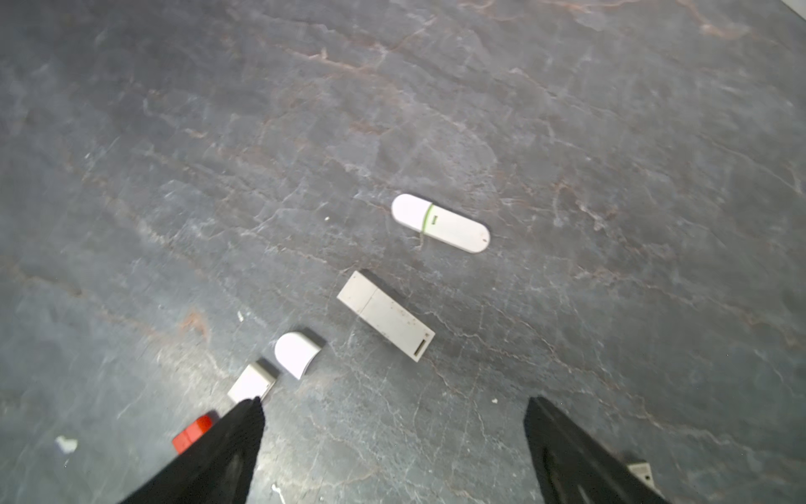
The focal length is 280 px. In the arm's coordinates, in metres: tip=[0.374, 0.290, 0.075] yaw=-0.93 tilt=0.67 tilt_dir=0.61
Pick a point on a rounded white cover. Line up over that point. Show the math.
Rounded white cover: at (297, 351)
Where the gripper would land: (394, 372)
Offset right in the image ≈ -0.052 m
Offset up in the image ≈ 0.012 m
Image right, in the arm's axes = (cos(yaw), sin(yaw)) = (cos(-0.93), sin(-0.93)) = (0.598, -0.802)
Image up, in the arm's axes = (-sin(yaw), cos(yaw)) = (0.802, 0.598)
Move = offset right * image right + offset up * image up = -0.052 * (0.598, -0.802) + 0.012 * (0.802, 0.598) = (-0.021, 0.049) m
Goal = tip + move = (0.374, 0.290) + (-0.021, 0.049) = (0.353, 0.339) m
Distance to move = sqrt((-0.021)^2 + 0.049^2) = 0.053 m
Lined up before moving (within 0.02 m)? 0.053 >= 0.02, so no
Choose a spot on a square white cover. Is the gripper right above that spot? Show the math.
Square white cover: at (252, 383)
Where the gripper would land: (394, 372)
Offset right in the image ≈ -0.075 m
Offset up in the image ≈ -0.004 m
Image right, in the arm's axes = (cos(yaw), sin(yaw)) = (cos(-0.93), sin(-0.93)) = (0.598, -0.802)
Image up, in the arm's axes = (-sin(yaw), cos(yaw)) = (0.802, 0.598)
Move = offset right * image right + offset up * image up = -0.075 * (0.598, -0.802) + (-0.004) * (0.802, 0.598) = (-0.048, 0.058) m
Goal = tip + move = (0.374, 0.290) + (-0.048, 0.058) = (0.326, 0.348) m
Distance to move = sqrt((-0.048)^2 + 0.058^2) = 0.075 m
Lined up (within 0.02 m)? 0.075 >= 0.02, so no
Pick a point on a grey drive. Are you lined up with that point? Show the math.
Grey drive: at (386, 314)
Where the gripper would land: (394, 372)
Offset right in the image ≈ -0.004 m
Offset up in the image ≈ 0.029 m
Image right, in the arm's axes = (cos(yaw), sin(yaw)) = (cos(-0.93), sin(-0.93)) = (0.598, -0.802)
Image up, in the arm's axes = (-sin(yaw), cos(yaw)) = (0.802, 0.598)
Move = offset right * image right + offset up * image up = -0.004 * (0.598, -0.802) + 0.029 * (0.802, 0.598) = (0.021, 0.021) m
Goal = tip + move = (0.374, 0.290) + (0.021, 0.021) = (0.395, 0.311) m
Distance to move = sqrt(0.021^2 + 0.021^2) = 0.030 m
Lined up (within 0.02 m)? 0.030 >= 0.02, so no
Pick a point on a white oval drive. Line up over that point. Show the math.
White oval drive: at (440, 222)
Where the gripper would land: (394, 372)
Offset right in the image ≈ 0.027 m
Offset up in the image ≈ 0.080 m
Image right, in the arm's axes = (cos(yaw), sin(yaw)) = (cos(-0.93), sin(-0.93)) = (0.598, -0.802)
Image up, in the arm's axes = (-sin(yaw), cos(yaw)) = (0.802, 0.598)
Move = offset right * image right + offset up * image up = 0.027 * (0.598, -0.802) + 0.080 * (0.802, 0.598) = (0.080, 0.026) m
Goal = tip + move = (0.374, 0.290) + (0.080, 0.026) = (0.454, 0.316) m
Distance to move = sqrt(0.080^2 + 0.026^2) = 0.084 m
Lined up before moving (within 0.02 m)? 0.084 >= 0.02, so no
